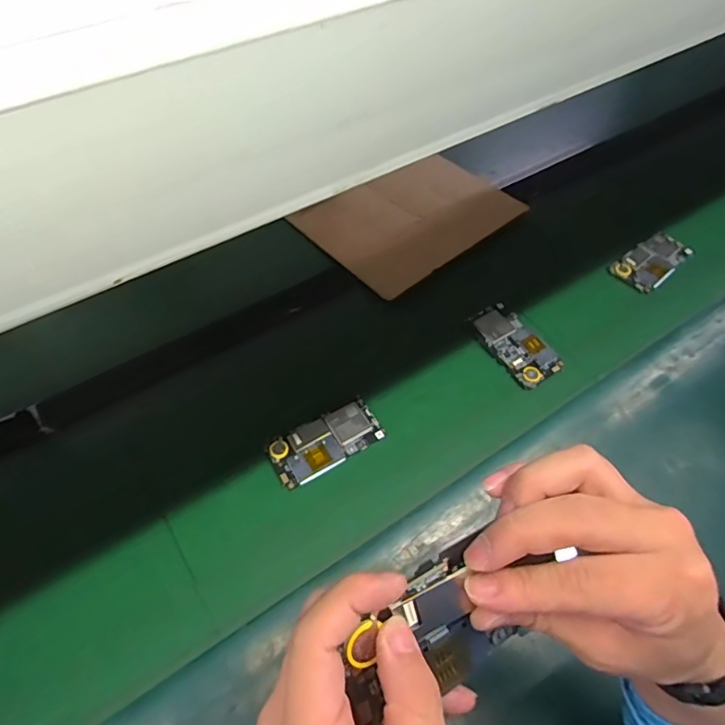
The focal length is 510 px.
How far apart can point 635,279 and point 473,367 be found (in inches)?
11.13

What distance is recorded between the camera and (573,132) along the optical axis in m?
0.946

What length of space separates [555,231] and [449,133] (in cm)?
33.3

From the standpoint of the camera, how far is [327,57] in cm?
101.8

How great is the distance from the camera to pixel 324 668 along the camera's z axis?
0.618 feet

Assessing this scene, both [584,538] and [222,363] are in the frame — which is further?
[222,363]

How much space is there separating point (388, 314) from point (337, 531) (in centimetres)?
29.7

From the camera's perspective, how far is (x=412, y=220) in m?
0.766

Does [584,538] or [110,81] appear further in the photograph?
[110,81]

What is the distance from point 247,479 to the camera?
21.57 inches

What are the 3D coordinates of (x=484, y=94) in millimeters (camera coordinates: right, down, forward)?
(224, -494, 939)

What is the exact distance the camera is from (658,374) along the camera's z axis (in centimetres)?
61.3

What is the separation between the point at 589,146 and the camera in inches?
38.06

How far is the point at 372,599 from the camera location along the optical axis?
8.02 inches

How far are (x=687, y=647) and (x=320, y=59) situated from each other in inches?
43.53

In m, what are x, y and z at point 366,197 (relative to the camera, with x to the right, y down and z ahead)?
(0.006, -0.261, 0.806)

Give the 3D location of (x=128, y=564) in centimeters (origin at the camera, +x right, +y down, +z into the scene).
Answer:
(-23.1, 20.0, 50.4)

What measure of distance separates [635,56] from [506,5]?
0.217m

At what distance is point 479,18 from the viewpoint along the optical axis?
2.786ft

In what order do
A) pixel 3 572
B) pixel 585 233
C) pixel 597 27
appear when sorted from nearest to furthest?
pixel 3 572
pixel 597 27
pixel 585 233

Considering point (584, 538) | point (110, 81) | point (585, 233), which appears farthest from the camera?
point (585, 233)

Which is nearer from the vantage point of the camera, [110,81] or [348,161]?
[110,81]

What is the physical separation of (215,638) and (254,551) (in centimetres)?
7.9
